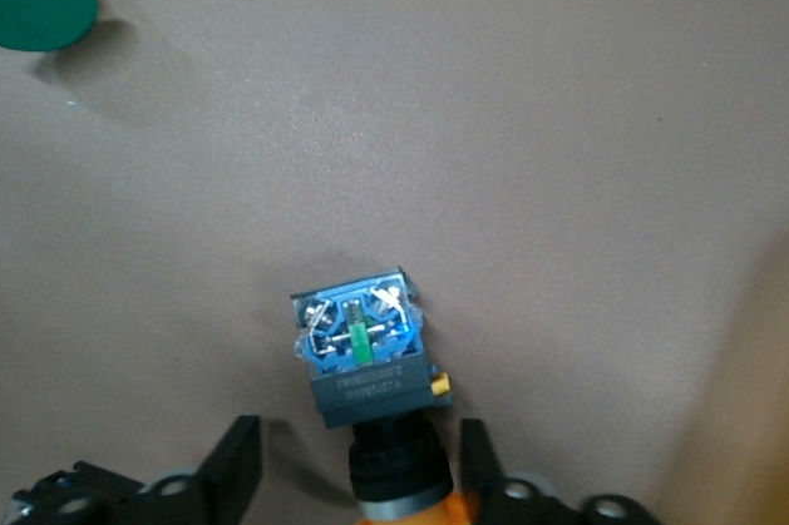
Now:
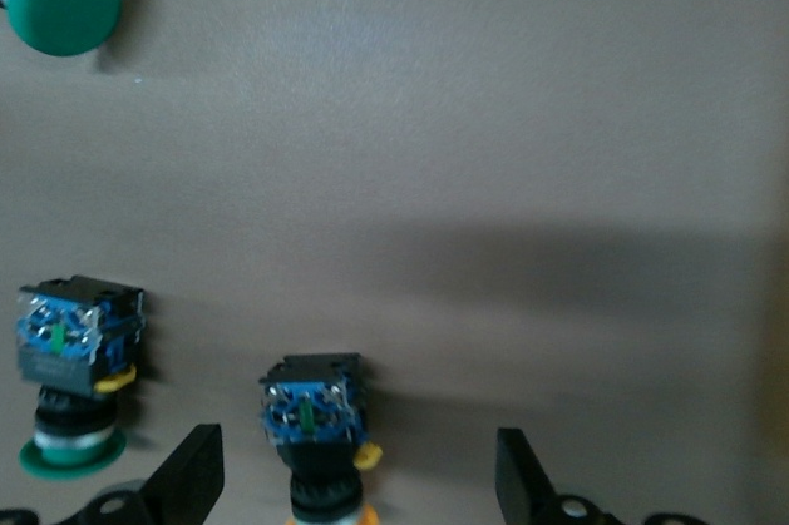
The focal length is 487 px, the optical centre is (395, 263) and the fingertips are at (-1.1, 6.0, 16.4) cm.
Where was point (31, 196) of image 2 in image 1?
out of view
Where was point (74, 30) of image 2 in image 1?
[20, 27]
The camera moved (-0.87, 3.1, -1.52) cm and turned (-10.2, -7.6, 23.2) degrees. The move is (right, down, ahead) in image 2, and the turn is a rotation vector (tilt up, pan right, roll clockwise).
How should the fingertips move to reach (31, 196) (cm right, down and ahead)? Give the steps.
Match in image 1: out of view, so can't triangulate
Estimated depth ~ 20.4 cm
Right of the camera ~ -15.4 cm
Down from the camera ~ -2.9 cm
From the fingertips = (right, down, depth) - fingertips = (-15.4, -2.9, 20.4) - (-1.1, 6.0, 16.4) = (-14.3, -8.9, 4.0) cm
Between the fingers? no
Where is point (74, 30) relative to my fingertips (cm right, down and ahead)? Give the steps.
Match in image 1: (20, 27)
Lens distortion: small
Without the rotation = (20, 27) rotated by (10.2, 7.6, -23.2) degrees = (15, 100)
Shift in y = 100 - 30 = 70 px
Pixels from centre = 100 - 263 = -163 px
Depth = (focal length * move down - pixels from centre * move ahead) / shift = (487 * 3.1 - (-163) * (-1.52)) / 70 = (1509.7 - 247.76) / 70 = 1261.94 / 70 = 18.0 cm
Right of the camera ~ -12.0 cm
Down from the camera ~ -8.7 cm
From the fingertips = (right, down, depth) - fingertips = (-12.0, -8.7, 18.0) - (-1.1, 6.0, 16.4) = (-10.9, -14.7, 1.6) cm
Between the fingers? no
